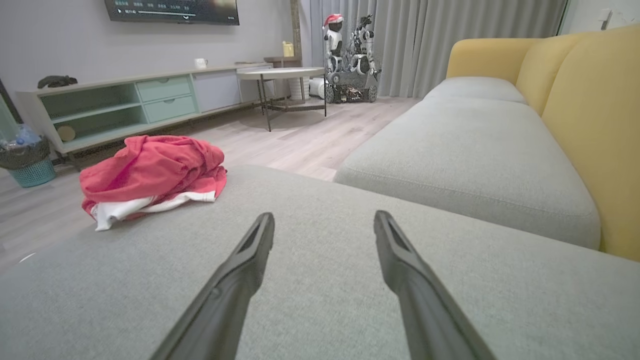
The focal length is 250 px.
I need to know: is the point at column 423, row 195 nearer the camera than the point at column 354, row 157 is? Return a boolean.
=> True
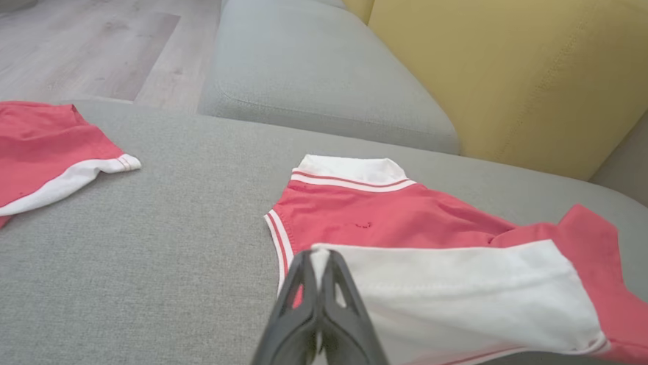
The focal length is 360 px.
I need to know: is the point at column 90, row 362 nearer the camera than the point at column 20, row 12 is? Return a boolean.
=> True
